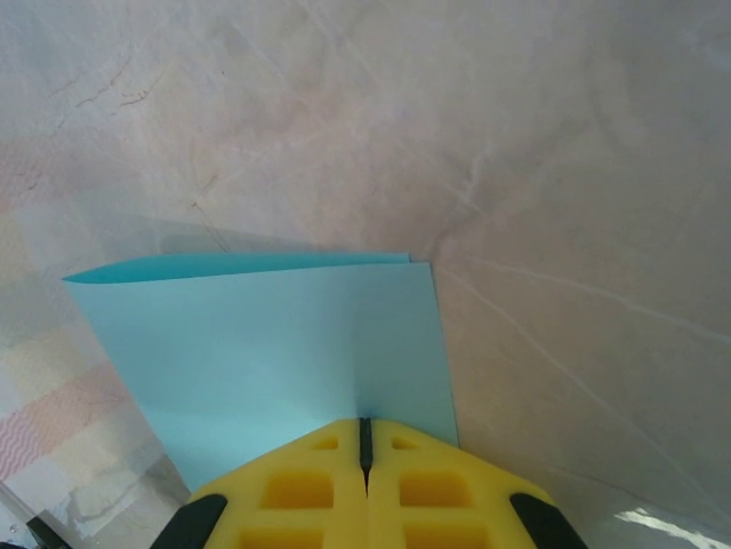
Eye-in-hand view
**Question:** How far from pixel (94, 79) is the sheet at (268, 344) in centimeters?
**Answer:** 7.0

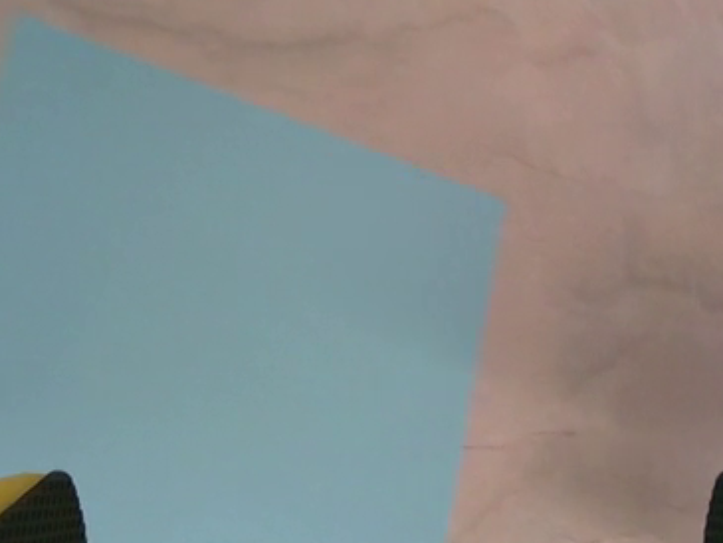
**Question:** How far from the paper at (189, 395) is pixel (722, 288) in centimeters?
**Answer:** 30.5

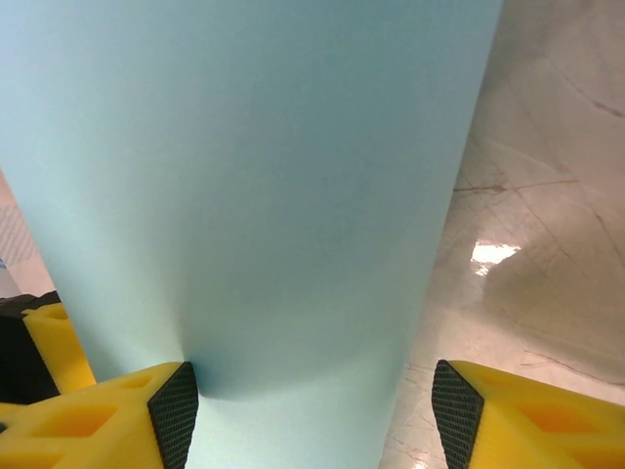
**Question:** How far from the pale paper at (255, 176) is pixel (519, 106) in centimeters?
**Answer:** 5.5

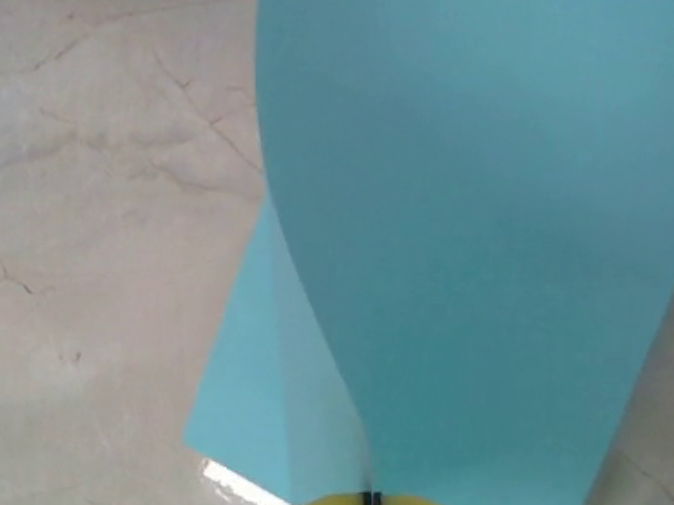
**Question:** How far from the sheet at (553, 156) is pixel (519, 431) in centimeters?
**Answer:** 5.7

